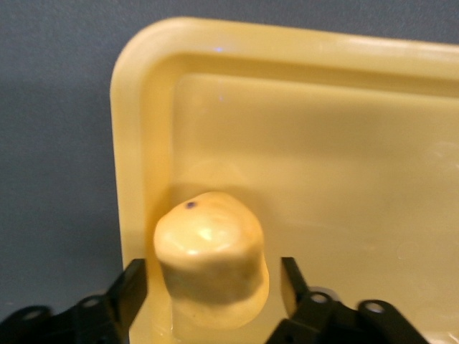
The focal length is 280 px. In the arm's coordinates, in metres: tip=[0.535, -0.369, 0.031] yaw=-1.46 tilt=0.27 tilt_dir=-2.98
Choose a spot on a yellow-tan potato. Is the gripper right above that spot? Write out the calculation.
Yellow-tan potato: at (212, 255)
Going straight down, the gripper lands at: (214, 280)
Gap right in the picture ≈ 0.001 m
Gap up in the picture ≈ 0.026 m
Picture right, in the arm's axes = (cos(yaw), sin(yaw)) = (cos(-1.46), sin(-1.46)) = (0.111, -0.994)
Picture up, in the arm's axes = (-sin(yaw), cos(yaw)) = (0.994, 0.111)
Move = gap right × picture right + gap up × picture up = 0.001 × (0.111, -0.994) + 0.026 × (0.994, 0.111) = (0.026, 0.002) m
Goal = tip + move = (0.535, -0.369) + (0.026, 0.002) = (0.561, -0.367) m
Distance to move = √(0.026² + 0.002²) = 0.026 m
Lined up (within 0.02 m)? 0.026 ≥ 0.02, so no
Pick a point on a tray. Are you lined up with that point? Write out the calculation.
Tray: at (345, 143)
Going straight down, the gripper lands at: (214, 280)
Gap right in the picture ≈ 0.083 m
Gap up in the picture ≈ 0.072 m
Picture right, in the arm's axes = (cos(yaw), sin(yaw)) = (cos(-1.46), sin(-1.46)) = (0.111, -0.994)
Picture up, in the arm's axes = (-sin(yaw), cos(yaw)) = (0.994, 0.111)
Move = gap right × picture right + gap up × picture up = 0.083 × (0.111, -0.994) + 0.072 × (0.994, 0.111) = (0.081, -0.075) m
Goal = tip + move = (0.535, -0.369) + (0.081, -0.075) = (0.616, -0.444) m
Distance to move = √(0.081² + (-0.075)²) = 0.110 m
Lined up (within 0.02 m)? 0.110 ≥ 0.02, so no
